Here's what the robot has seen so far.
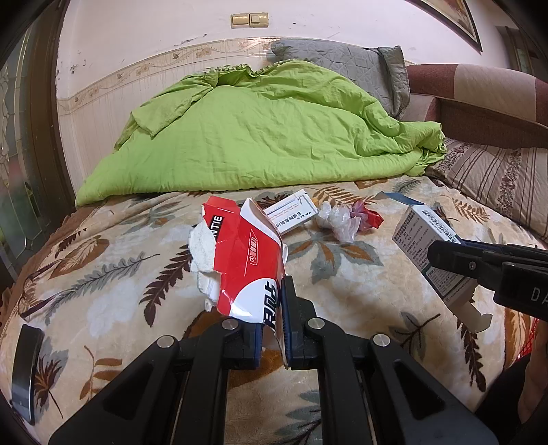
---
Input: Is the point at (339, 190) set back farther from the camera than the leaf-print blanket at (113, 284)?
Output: Yep.
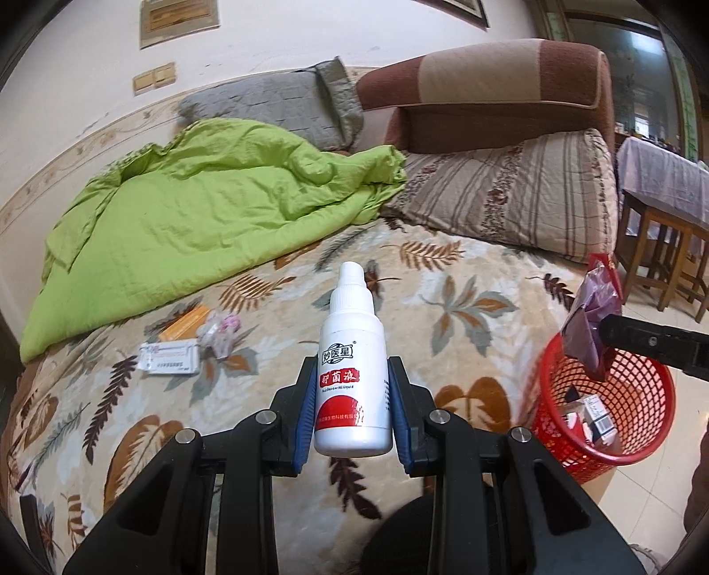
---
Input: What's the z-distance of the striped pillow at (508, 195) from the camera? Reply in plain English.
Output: In this image, the depth of the striped pillow at (508, 195) is roughly 19.7 inches.
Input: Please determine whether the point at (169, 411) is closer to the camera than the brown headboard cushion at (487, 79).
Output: Yep.
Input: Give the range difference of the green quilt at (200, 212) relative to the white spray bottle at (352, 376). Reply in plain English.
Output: Taking the white spray bottle at (352, 376) as the reference, the green quilt at (200, 212) is farther away by 20.2 inches.
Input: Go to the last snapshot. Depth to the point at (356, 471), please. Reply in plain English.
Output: In camera coordinates, the point at (356, 471) has a depth of 8.2 inches.
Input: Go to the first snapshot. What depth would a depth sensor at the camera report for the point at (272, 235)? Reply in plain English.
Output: Looking through the camera, the point at (272, 235) is about 5.3 inches away.
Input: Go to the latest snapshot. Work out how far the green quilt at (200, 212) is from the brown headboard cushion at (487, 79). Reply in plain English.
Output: Measured point to point, the green quilt at (200, 212) and the brown headboard cushion at (487, 79) are 33.5 inches apart.
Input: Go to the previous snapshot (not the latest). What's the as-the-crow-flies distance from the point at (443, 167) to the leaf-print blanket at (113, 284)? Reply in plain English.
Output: Between the point at (443, 167) and the leaf-print blanket at (113, 284), the distance is 35.9 inches.
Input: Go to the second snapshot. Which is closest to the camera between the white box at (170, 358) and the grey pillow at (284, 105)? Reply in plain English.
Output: Depth-wise, of the white box at (170, 358) and the grey pillow at (284, 105), the nearer is the white box.
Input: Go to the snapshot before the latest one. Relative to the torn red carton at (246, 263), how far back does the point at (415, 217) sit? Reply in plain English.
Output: Subtracting the depth of the torn red carton at (246, 263) from that of the point at (415, 217) gives 1.2 inches.
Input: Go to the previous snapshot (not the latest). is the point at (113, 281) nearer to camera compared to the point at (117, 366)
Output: Nope.
